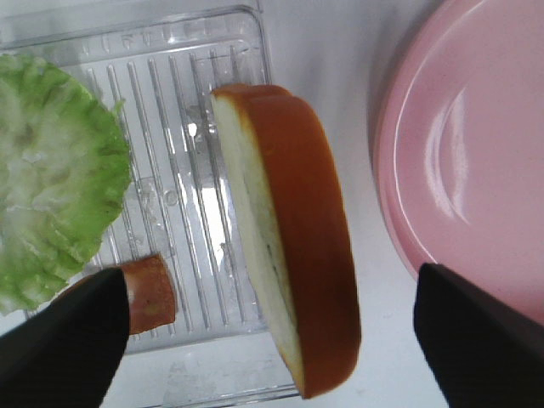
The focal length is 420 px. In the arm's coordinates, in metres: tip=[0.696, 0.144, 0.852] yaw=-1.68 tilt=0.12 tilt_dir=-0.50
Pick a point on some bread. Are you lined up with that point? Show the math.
Bread: pixel (274, 146)
Going straight down, the gripper lands at: (256, 187)
Gap right in the image ≈ 0.000 m
Gap up in the image ≈ 0.043 m
Image right, in the arm's axes = (cos(yaw), sin(yaw)) = (cos(-1.68), sin(-1.68)) = (-0.109, -0.994)
Image up, in the arm's axes = (-sin(yaw), cos(yaw)) = (0.994, -0.109)
Move = gap right × image right + gap up × image up = 0.000 × (-0.109, -0.994) + 0.043 × (0.994, -0.109) = (0.043, -0.005) m
Target = tip + move = (0.696, 0.144) + (0.043, -0.005) = (0.739, 0.139) m
Length of the move = √(0.043² + (-0.005)²) = 0.043 m
Lined up (within 0.02 m)? 0.043 ≥ 0.02, so no
